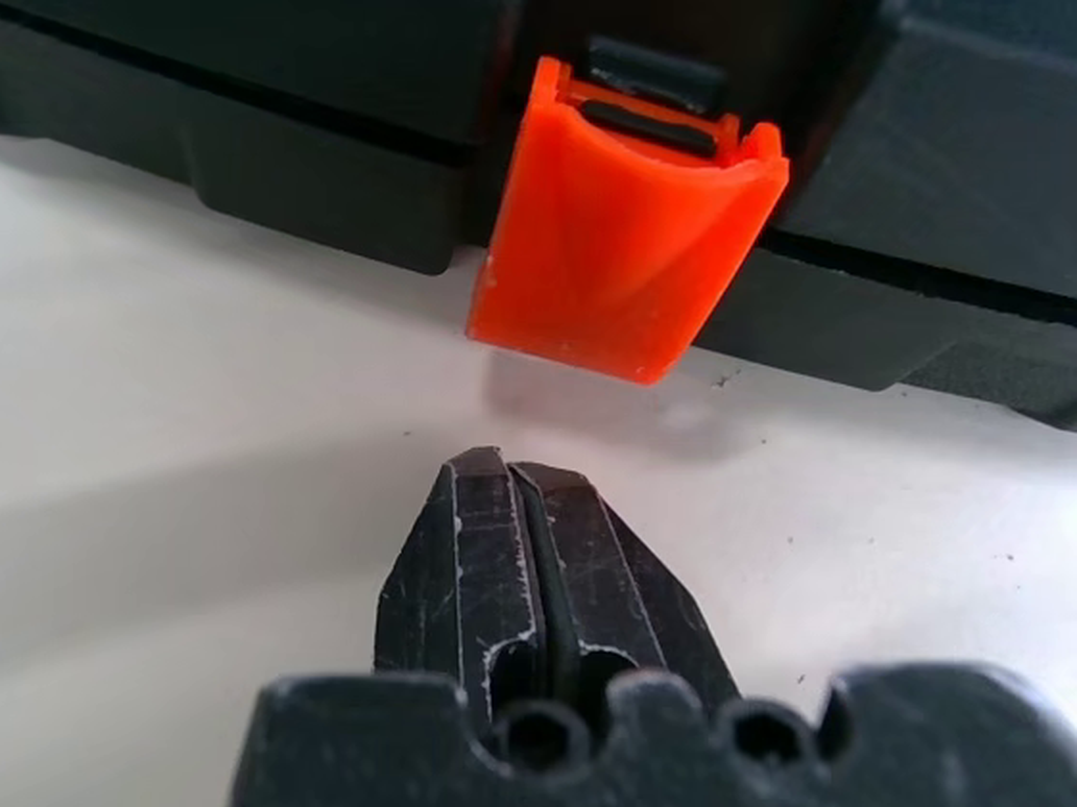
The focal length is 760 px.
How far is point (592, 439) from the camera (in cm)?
11.8
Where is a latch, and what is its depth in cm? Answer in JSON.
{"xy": [626, 214], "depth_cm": 7.7}
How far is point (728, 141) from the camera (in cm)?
8.2
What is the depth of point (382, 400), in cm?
11.8
